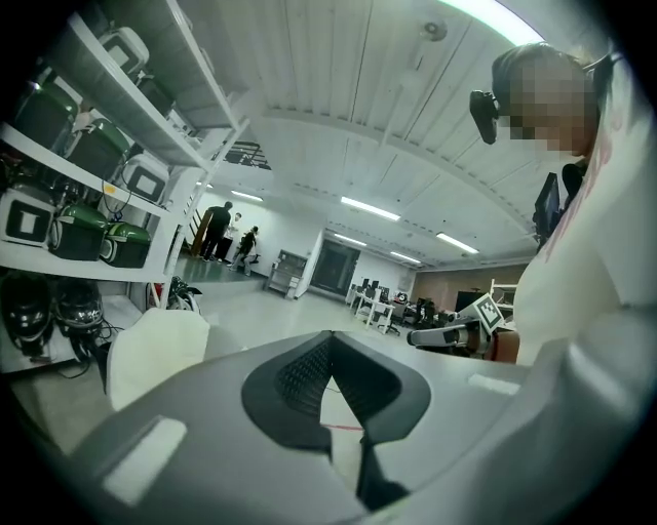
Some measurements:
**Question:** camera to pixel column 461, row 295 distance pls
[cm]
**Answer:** It's roughly 369.5 centimetres from the lens.

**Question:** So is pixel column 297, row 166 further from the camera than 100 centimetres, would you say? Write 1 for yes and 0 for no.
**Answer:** 1

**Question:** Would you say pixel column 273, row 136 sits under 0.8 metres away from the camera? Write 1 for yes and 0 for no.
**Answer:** 0

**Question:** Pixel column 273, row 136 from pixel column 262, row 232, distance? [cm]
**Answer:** Approximately 305.3 centimetres.

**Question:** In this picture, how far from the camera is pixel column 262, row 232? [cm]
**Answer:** It's 460.9 centimetres away.

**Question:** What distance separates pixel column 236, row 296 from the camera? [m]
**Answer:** 2.945 metres.

